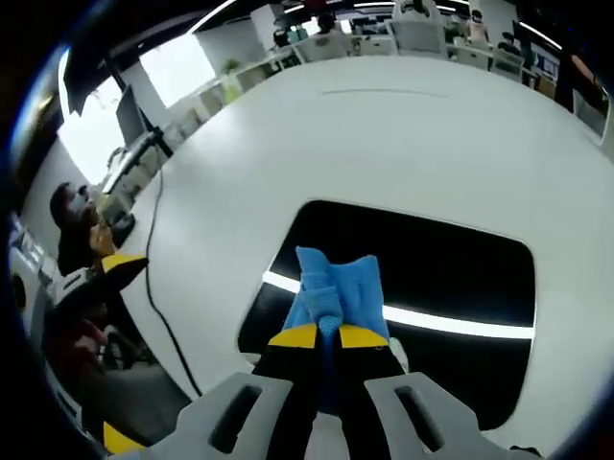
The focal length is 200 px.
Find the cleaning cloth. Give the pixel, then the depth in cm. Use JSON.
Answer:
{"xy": [335, 288], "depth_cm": 11.1}

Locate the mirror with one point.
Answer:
(422, 288)

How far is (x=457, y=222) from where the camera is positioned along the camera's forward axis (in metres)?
0.147

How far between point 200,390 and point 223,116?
710 millimetres

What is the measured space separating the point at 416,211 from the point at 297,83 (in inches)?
23.55

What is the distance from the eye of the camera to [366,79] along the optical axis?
1.318 ft

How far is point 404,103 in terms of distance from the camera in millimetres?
282

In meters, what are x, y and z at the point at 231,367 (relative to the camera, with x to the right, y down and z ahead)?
(-0.071, 0.111, 0.132)

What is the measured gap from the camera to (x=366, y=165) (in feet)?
0.697

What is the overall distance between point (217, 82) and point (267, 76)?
3.320 ft

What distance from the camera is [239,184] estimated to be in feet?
0.853

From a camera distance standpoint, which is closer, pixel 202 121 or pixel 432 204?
pixel 432 204

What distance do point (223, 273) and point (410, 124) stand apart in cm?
31.2

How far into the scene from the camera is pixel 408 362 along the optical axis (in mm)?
102

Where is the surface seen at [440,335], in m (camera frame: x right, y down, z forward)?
(0.083, 0.068, 0.104)

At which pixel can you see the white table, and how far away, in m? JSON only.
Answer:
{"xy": [384, 134], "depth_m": 0.238}

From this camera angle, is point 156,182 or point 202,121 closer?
point 156,182

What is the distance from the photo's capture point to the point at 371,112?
0.282 metres

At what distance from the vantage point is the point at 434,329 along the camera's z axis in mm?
109
